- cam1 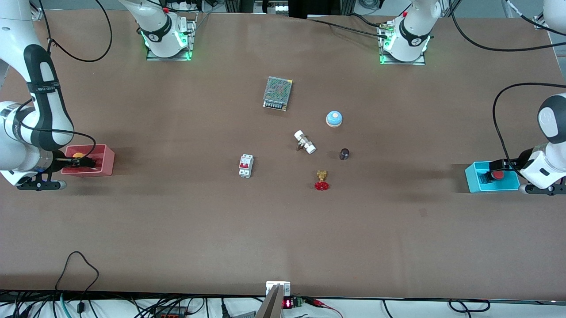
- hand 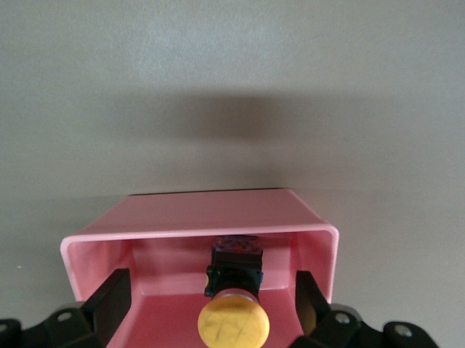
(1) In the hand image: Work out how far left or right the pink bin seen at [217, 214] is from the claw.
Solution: Right by 0.1 centimeters
